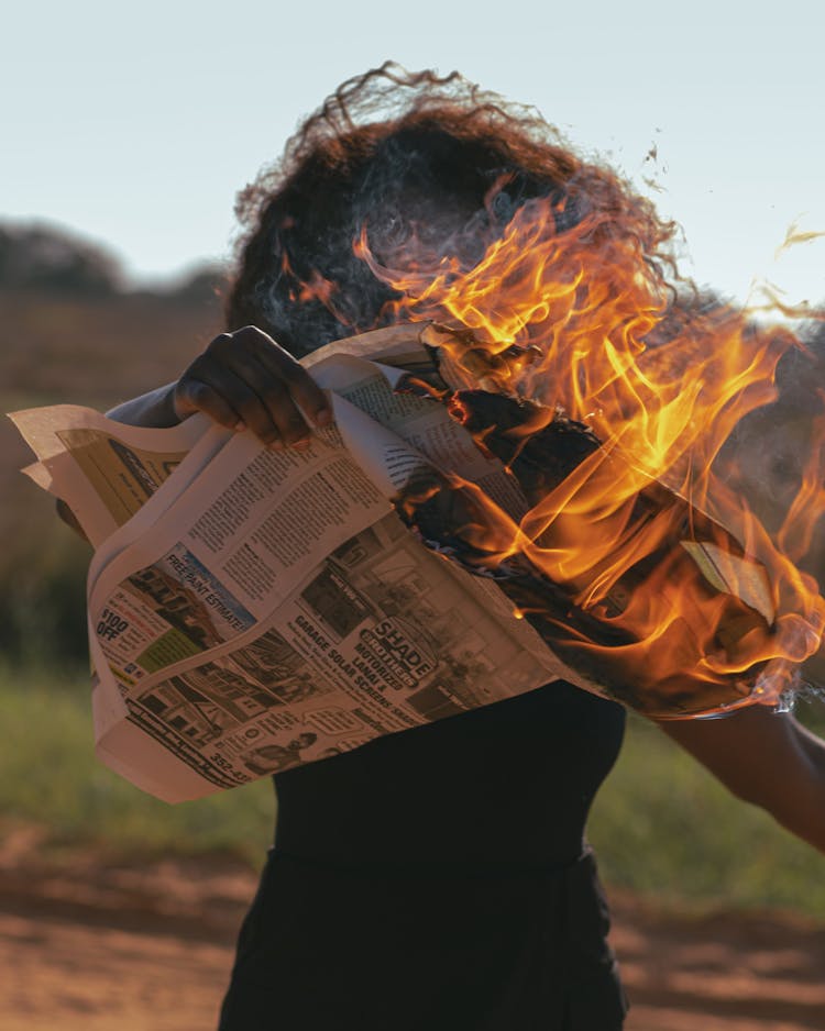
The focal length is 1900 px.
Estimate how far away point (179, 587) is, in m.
1.36
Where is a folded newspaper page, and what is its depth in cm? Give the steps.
Location: (304, 578)
Endpoints: (89, 589), (760, 567)
Apparent span = sqrt((760 - 89)**2 + (589 - 567)**2) = 671 px
Physical span ~ 48.0 cm
Distance from the camera = focal length * physical span / apparent span = 1900 * 48.0 / 671 = 135.9 cm
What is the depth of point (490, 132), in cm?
156.5
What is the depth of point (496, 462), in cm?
130.5
